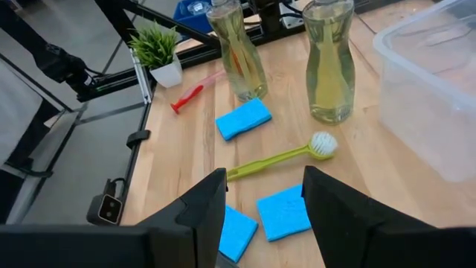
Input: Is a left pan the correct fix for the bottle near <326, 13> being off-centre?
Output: No.
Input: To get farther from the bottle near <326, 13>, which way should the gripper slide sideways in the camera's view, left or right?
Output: Left.
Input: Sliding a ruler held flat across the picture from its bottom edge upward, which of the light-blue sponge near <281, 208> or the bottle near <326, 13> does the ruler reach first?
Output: The light-blue sponge.
